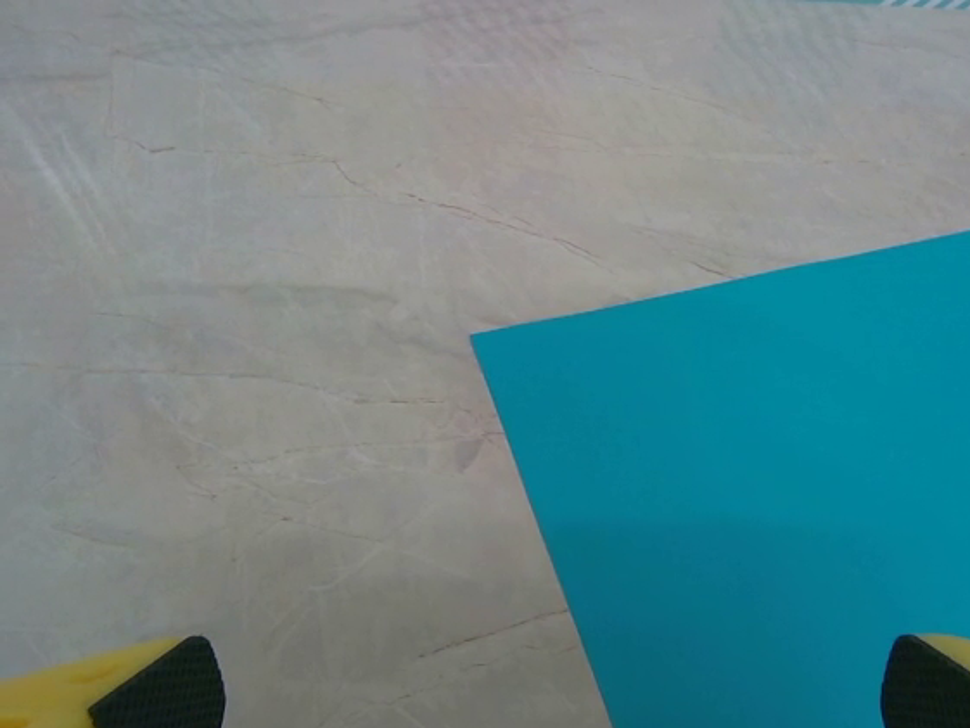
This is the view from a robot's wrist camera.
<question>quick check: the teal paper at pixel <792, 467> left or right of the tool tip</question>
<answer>Right.</answer>
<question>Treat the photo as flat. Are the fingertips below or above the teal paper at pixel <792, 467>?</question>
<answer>Below.</answer>
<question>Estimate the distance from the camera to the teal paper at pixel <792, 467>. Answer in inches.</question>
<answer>Approx. 7.1 inches.</answer>
